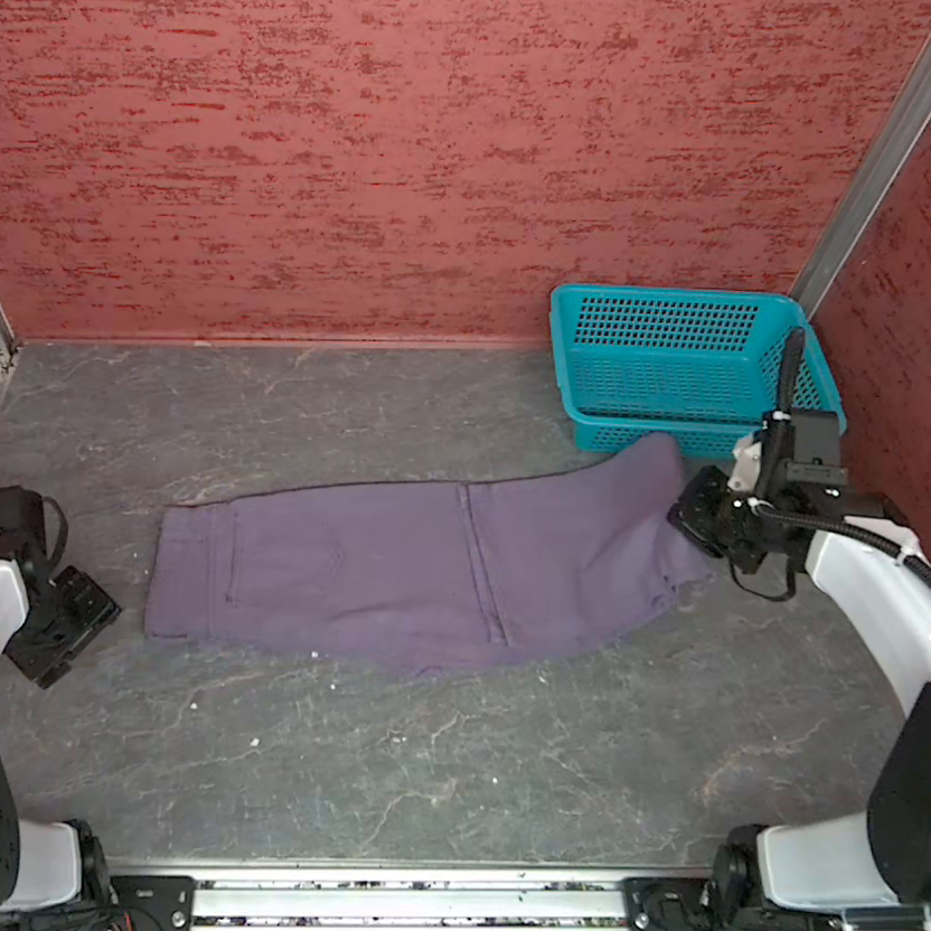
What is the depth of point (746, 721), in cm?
88.8
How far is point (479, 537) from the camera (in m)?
1.008
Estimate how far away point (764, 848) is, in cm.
65.4
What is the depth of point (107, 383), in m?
1.198
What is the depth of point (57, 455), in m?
1.108
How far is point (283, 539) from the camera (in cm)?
100.8
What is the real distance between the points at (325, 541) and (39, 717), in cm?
37.4
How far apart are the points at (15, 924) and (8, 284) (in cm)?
83.4
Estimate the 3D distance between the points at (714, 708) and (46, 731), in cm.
72.9
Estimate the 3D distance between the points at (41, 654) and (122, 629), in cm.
17.2
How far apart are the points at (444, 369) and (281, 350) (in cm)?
25.1
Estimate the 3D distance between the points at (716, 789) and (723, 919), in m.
0.159
